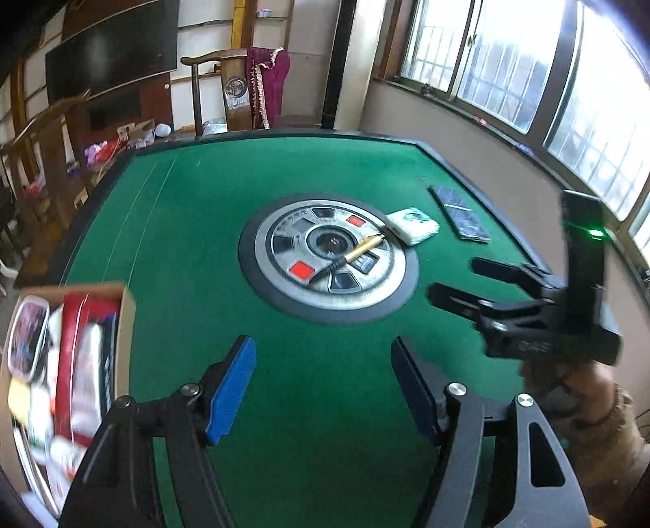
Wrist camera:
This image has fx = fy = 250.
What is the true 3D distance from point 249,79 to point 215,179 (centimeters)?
83.0 centimeters
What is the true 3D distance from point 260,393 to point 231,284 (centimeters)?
12.2 centimeters
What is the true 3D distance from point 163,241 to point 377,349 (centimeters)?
29.8 centimeters
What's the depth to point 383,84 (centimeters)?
153.8 centimeters
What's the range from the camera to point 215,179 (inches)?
15.5 inches
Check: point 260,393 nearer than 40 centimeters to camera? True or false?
true
